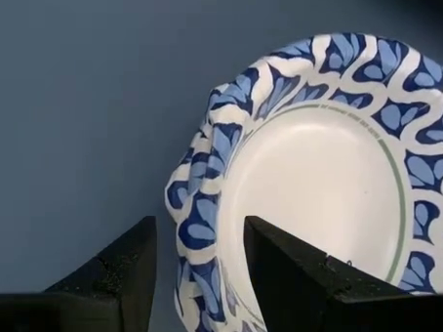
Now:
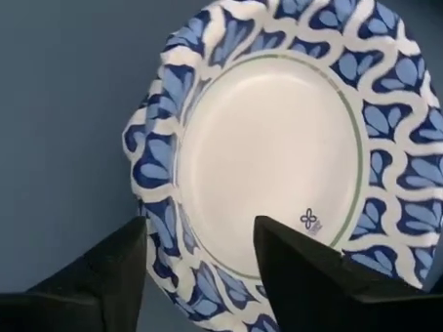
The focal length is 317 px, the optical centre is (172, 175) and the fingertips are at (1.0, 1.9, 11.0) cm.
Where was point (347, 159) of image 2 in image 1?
[389, 210]
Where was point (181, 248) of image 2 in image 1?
[225, 311]
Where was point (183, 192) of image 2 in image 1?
[226, 248]
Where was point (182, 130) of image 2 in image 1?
[226, 183]
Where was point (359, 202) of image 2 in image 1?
[403, 255]
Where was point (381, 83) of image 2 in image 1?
[426, 134]
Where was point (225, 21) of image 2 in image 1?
[273, 79]
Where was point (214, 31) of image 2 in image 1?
[261, 89]
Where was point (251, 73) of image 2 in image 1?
[291, 123]
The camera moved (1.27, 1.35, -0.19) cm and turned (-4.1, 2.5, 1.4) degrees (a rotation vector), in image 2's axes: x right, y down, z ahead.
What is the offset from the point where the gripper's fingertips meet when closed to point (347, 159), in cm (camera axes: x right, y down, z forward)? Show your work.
In image 1: (389, 210)
Lens distortion: small
Corrected for the turn = (389, 210) rotated by (4.1, -2.5, -1.4) degrees = (369, 182)
Disparity in y = 182 - 159 = 23 px
Pixels from centre = 182 - 175 = 7 px
Depth = (focal length * move down - pixels from centre * move ahead) / disparity = (317 * 1.35 - 7 * (-0.19)) / 23 = (427.95 - (-1.33)) / 23 = 429.28 / 23 = 18.7 cm
Right of the camera = (x - centre x) * depth / focal length = (347 - 172) * 18.7 / 317 = 10.3 cm
Down from the camera = (y - centre y) * depth / focal length = (159 - 175) * 18.7 / 317 = -0.9 cm
Offset = (right, down, depth) - fingertips = (10.3, -0.9, 18.7) - (1.0, 1.9, 11.0) = (9.3, -2.8, 7.7) cm
Between the fingers? no
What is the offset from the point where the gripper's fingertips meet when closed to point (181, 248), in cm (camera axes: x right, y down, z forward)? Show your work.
In image 1: (225, 311)
Lens distortion: small
Corrected for the turn = (225, 311) rotated by (4.1, -2.5, -1.4) degrees = (213, 283)
Disparity in y = 283 - 248 = 35 px
Pixels from centre = 283 - 175 = 108 px
Depth = (focal length * move down - pixels from centre * move ahead) / disparity = (317 * 1.35 - 108 * (-0.19)) / 35 = (427.95 - (-20.52)) / 35 = 448.47 / 35 = 12.8 cm
Right of the camera = (x - centre x) * depth / focal length = (181 - 172) * 12.8 / 317 = 0.4 cm
Down from the camera = (y - centre y) * depth / focal length = (248 - 175) * 12.8 / 317 = 2.9 cm
Offset = (right, down, depth) - fingertips = (0.4, 2.9, 12.8) - (1.0, 1.9, 11.0) = (-0.6, 1.0, 1.8) cm
Between the fingers? maybe
